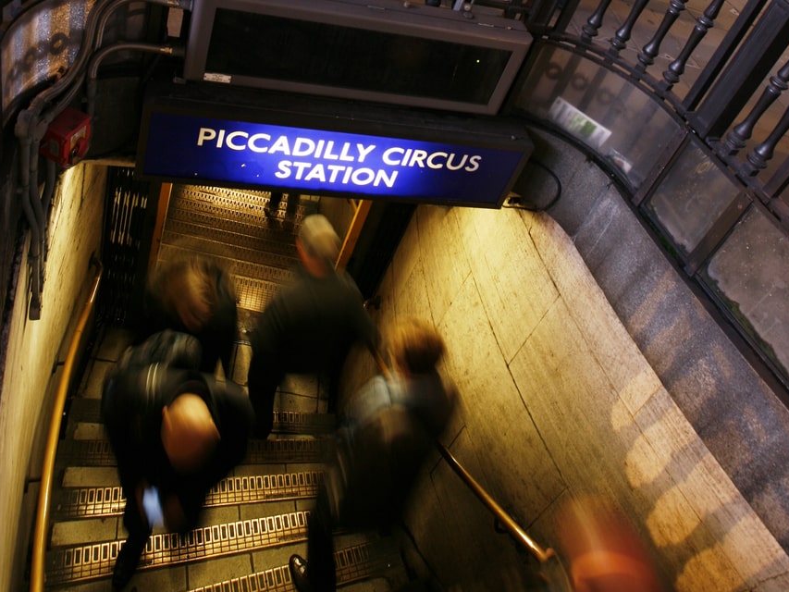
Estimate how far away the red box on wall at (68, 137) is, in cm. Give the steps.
Edge pixels: (82, 111), (56, 164)
Real span: about 25.2 cm
Span in pixels = sqrt((82 - 56)^2 + (164 - 111)^2) = 59 px
Focal length: about 620 px
Distance = focal length * real span / span in pixels = 620 * 25.2 / 59 = 264.8 cm
